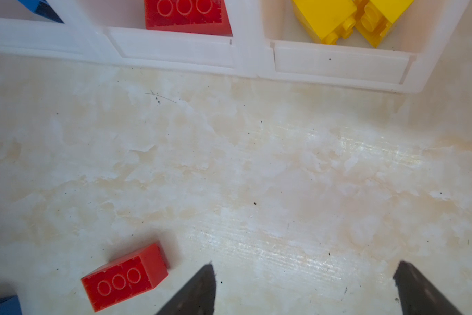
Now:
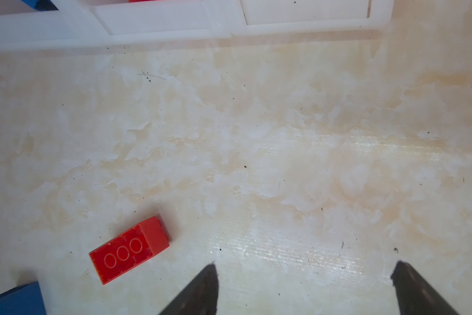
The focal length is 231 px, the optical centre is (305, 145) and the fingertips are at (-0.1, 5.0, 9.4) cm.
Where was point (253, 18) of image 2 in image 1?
[284, 66]
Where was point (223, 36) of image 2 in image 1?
[247, 76]
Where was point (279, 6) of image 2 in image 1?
[313, 60]
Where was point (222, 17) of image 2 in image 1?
[250, 60]
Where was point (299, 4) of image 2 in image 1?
[334, 61]
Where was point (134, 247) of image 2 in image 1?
[131, 277]
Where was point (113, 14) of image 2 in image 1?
[129, 38]
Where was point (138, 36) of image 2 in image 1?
[154, 62]
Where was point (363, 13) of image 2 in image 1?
[397, 79]
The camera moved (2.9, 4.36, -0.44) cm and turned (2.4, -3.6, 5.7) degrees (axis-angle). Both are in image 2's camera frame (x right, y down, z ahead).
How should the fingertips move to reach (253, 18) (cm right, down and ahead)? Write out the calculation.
Match in image 1: (284, 66)
Lens distortion: small
Corrected for the turn = (284, 66) rotated by (-2.4, 3.6, -5.7) degrees = (292, 79)
Disparity in y = 79 - 18 = 61 px
Pixels from centre = 79 - 145 = -66 px
Depth = (focal length * move down - pixels from centre * move ahead) / disparity = (231 * 4.36 - (-66) * (-0.44)) / 61 = (1007.16 - 29.04) / 61 = 978.12 / 61 = 16.0 cm
Right of the camera ≈ -3.6 cm
Down from the camera ≈ -8.2 cm
Offset = (right, down, depth) - fingertips = (-3.6, -8.2, 16.0) - (-0.1, 5.0, 9.4) = (-3.5, -13.2, 6.6) cm
Between the fingers? no
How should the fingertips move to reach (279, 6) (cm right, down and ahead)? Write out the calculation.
Match in image 1: (313, 60)
Lens distortion: small
Corrected for the turn = (313, 60) rotated by (-2.4, 3.6, -5.7) degrees = (319, 69)
Disparity in y = 69 - 6 = 63 px
Pixels from centre = 69 - 145 = -76 px
Depth = (focal length * move down - pixels from centre * move ahead) / disparity = (231 * 4.36 - (-76) * (-0.44)) / 63 = (1007.16 - 33.44) / 63 = 973.72 / 63 = 15.5 cm
Right of the camera ≈ -1.7 cm
Down from the camera ≈ -8.7 cm
Offset = (right, down, depth) - fingertips = (-1.7, -8.7, 15.5) - (-0.1, 5.0, 9.4) = (-1.6, -13.7, 6.1) cm
Between the fingers? no
